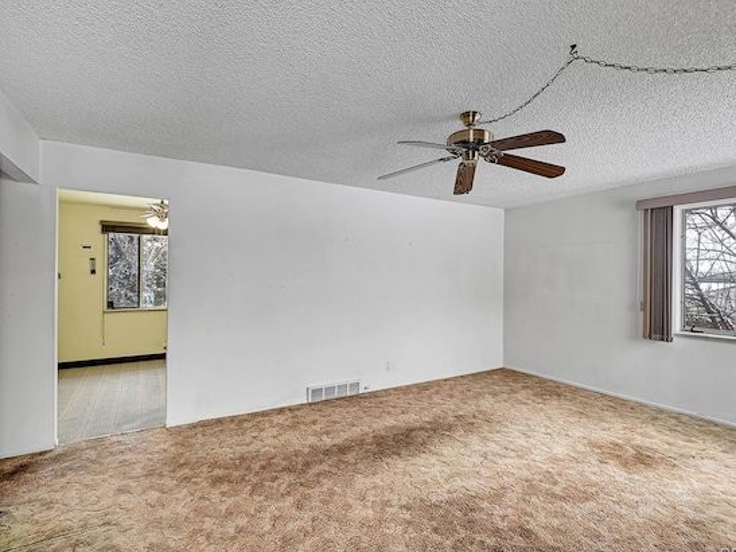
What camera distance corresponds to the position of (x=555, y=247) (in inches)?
199

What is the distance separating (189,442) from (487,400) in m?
3.04

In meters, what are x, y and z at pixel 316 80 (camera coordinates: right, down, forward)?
(-0.28, -1.07, 2.07)

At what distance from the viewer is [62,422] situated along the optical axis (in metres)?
3.57

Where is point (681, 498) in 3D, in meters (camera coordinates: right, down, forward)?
(1.98, 1.40, 2.32)

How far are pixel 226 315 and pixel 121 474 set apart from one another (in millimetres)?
1532

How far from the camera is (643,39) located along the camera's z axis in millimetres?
1682

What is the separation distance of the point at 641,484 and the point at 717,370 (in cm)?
193

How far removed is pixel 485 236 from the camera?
18.4 feet

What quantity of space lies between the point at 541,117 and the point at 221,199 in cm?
292

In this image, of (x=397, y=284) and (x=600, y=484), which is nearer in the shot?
(x=600, y=484)

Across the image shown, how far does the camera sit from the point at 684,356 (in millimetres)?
3804

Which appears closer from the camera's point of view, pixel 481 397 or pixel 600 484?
pixel 600 484

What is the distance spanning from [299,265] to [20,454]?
2.72 m

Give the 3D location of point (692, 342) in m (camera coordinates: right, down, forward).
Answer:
(3.31, 0.68, 3.76)

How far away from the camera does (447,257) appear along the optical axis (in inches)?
207

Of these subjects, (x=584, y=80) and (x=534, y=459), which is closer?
(x=584, y=80)

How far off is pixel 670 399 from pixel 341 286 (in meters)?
3.74

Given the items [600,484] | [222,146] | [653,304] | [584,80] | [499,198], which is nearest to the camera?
[584,80]

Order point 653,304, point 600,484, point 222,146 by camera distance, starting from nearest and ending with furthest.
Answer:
point 600,484
point 222,146
point 653,304

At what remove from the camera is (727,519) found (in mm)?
2122

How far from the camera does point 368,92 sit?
219cm

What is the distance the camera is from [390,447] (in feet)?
10.1
